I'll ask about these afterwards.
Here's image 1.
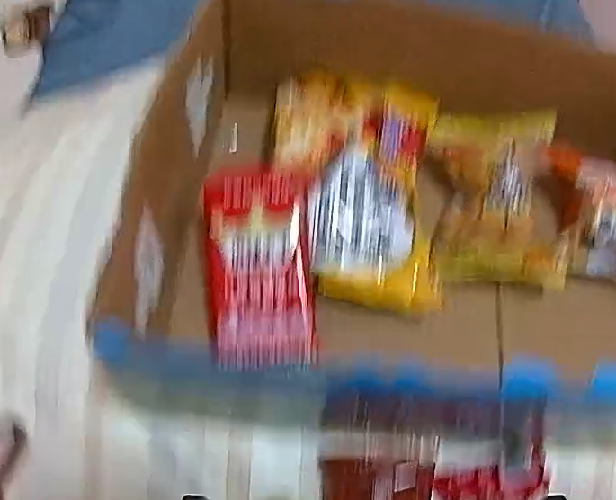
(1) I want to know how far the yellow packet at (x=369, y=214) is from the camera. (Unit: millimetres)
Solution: 314 millimetres.
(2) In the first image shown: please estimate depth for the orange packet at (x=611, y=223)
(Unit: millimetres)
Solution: 320 millimetres.
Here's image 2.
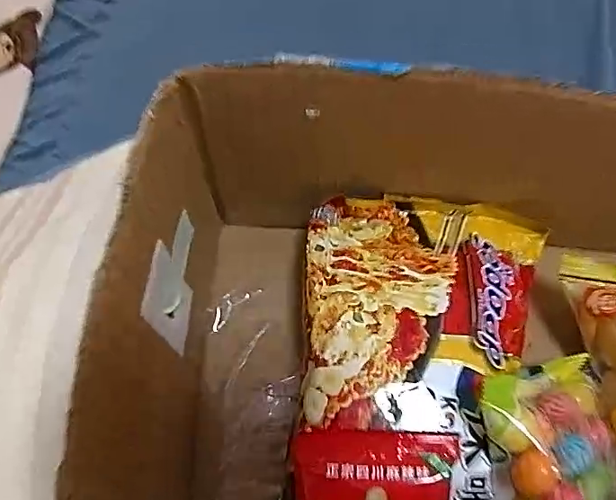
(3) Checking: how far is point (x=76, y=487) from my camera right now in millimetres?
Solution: 132 millimetres.
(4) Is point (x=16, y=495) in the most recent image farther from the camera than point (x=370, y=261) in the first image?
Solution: Nope.
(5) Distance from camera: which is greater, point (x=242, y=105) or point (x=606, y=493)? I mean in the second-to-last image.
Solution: Point (x=242, y=105).
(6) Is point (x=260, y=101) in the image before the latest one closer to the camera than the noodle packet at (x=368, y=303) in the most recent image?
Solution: Nope.
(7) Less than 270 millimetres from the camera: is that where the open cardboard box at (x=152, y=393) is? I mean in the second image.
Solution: Yep.
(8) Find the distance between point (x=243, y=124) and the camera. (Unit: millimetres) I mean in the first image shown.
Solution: 397 millimetres.
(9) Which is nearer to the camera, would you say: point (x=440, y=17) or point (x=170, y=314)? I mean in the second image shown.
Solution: Point (x=170, y=314).
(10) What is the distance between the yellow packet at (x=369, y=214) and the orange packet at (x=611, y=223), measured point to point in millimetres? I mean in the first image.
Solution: 158 millimetres.
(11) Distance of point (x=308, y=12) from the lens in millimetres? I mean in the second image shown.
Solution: 888 millimetres.
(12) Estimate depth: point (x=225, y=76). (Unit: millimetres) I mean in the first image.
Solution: 387 millimetres.
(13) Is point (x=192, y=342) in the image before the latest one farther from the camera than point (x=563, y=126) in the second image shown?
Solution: Yep.
